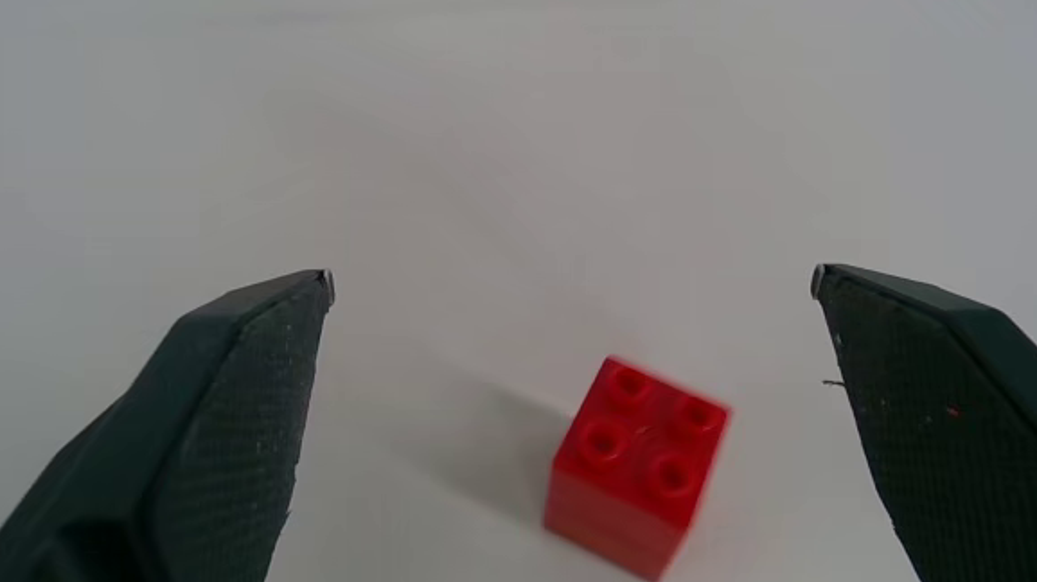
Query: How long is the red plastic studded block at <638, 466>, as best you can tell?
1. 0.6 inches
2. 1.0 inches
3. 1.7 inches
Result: 3.
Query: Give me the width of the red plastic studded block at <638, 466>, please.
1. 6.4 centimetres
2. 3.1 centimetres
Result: 2.
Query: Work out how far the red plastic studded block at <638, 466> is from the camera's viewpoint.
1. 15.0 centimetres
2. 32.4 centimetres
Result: 1.
